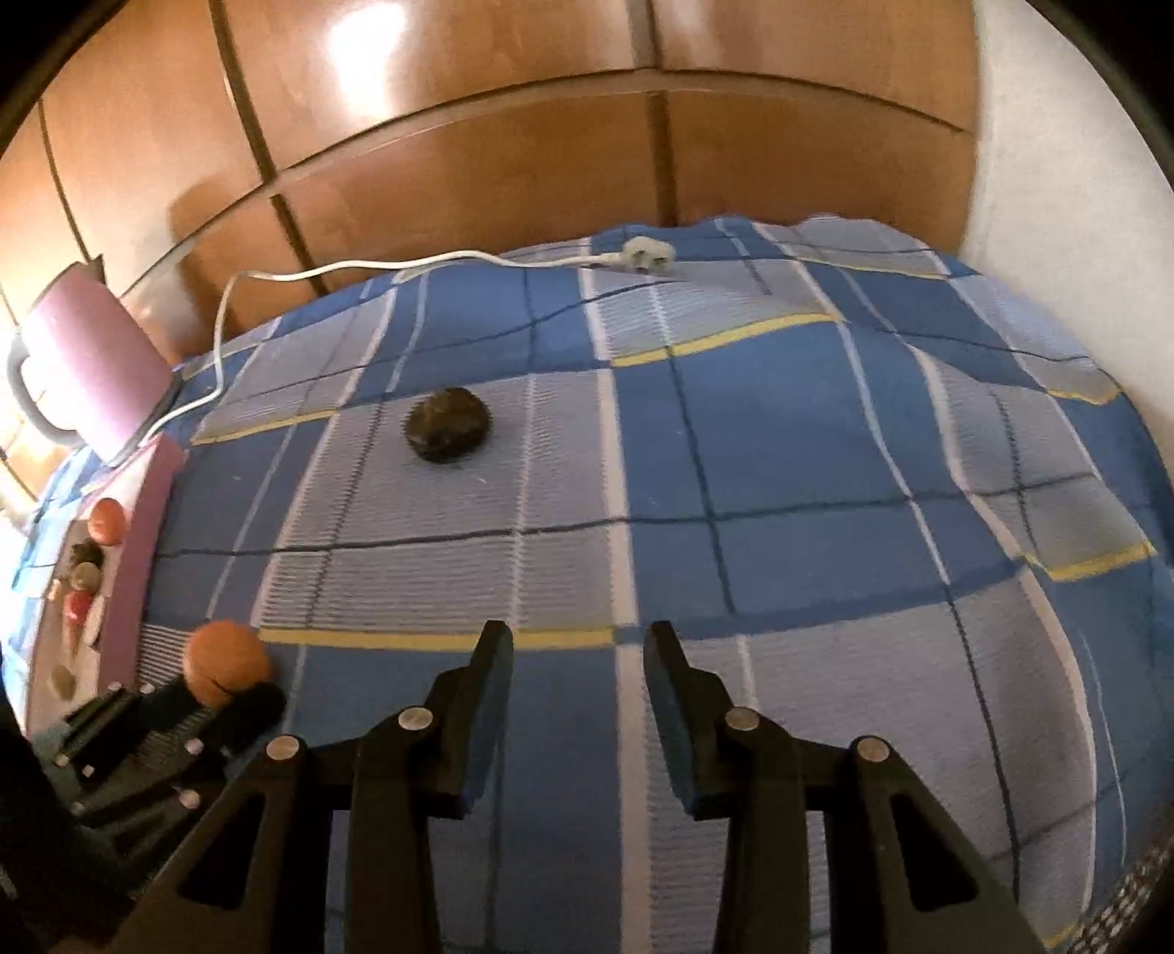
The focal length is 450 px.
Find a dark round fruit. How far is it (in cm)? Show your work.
Pixel: (446, 425)
Edge pixels: (409, 443), (485, 406)
Span in pixels = √((485 - 409)² + (443 - 406)²) = 85 px
True span ≈ 4.1 cm
Distance from the camera = focal length · true span / span in pixels = 450 · 4.1 / 85 = 21.7 cm
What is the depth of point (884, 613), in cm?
13.3
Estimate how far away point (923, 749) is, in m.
0.10
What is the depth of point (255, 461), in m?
0.24
